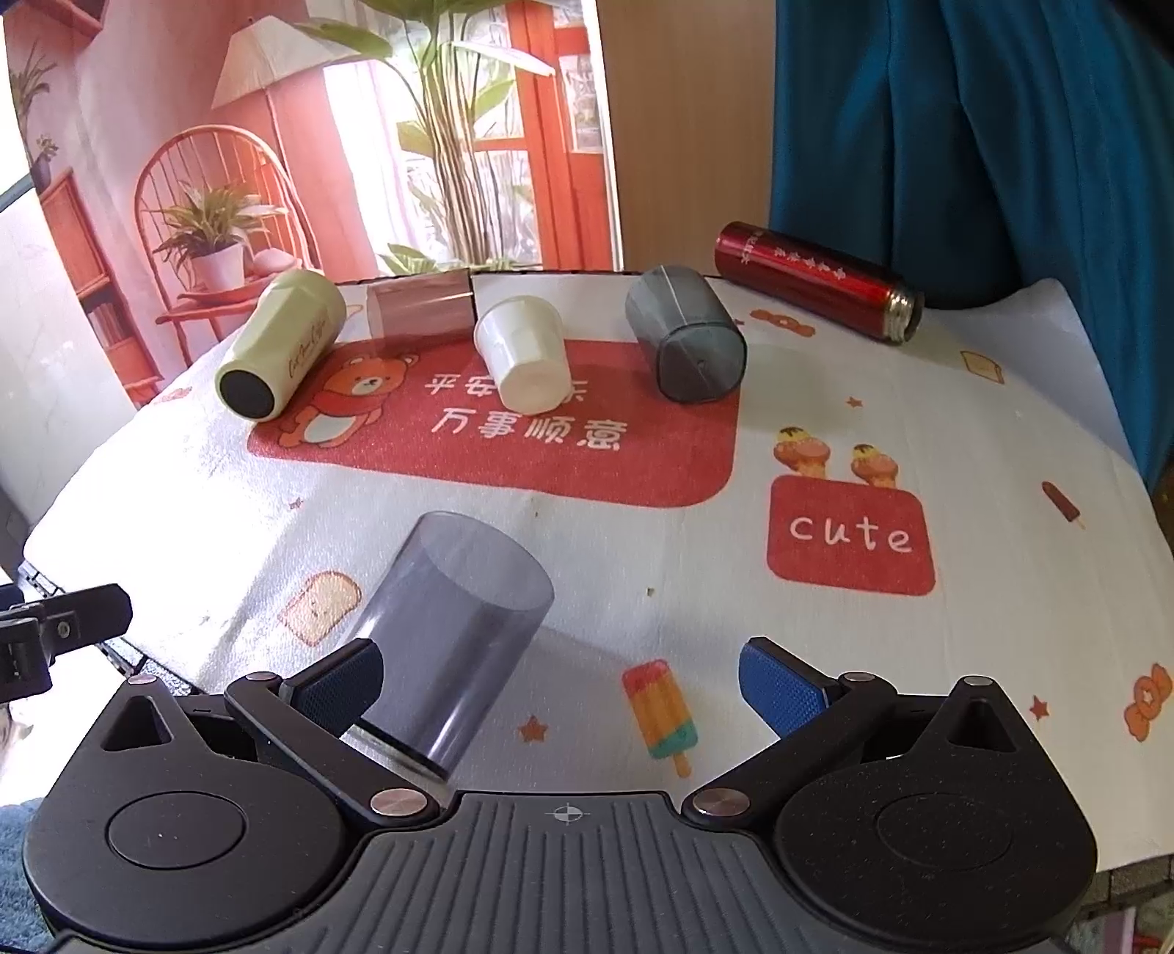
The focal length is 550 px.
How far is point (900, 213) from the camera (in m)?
0.373
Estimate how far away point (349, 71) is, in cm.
54.1
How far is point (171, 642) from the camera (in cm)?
26.3
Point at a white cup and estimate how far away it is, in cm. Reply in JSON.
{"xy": [524, 351], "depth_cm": 33.8}
